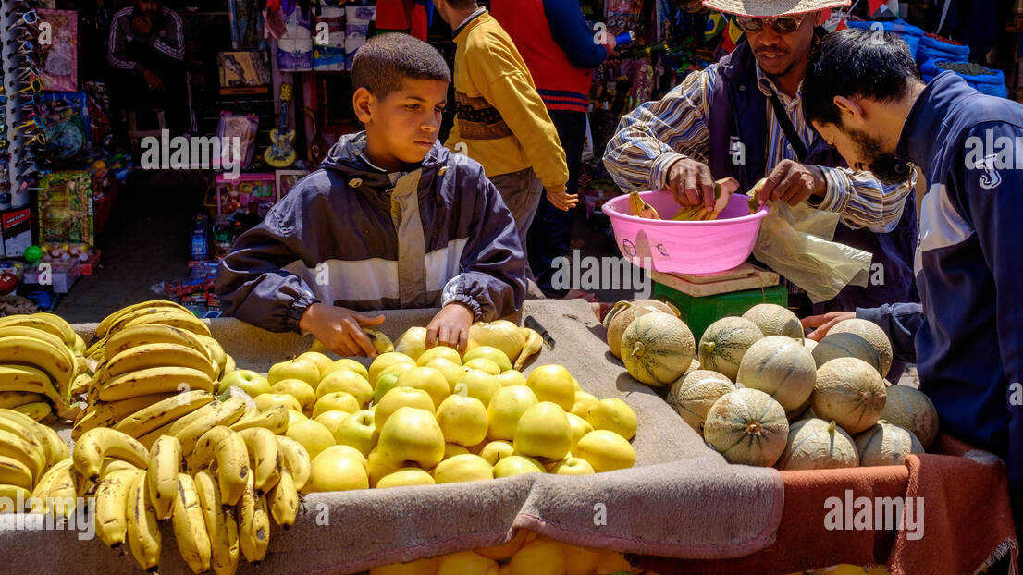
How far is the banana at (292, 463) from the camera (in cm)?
217.6
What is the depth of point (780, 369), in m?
2.562
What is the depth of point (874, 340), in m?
2.871
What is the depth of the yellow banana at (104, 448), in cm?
216.6
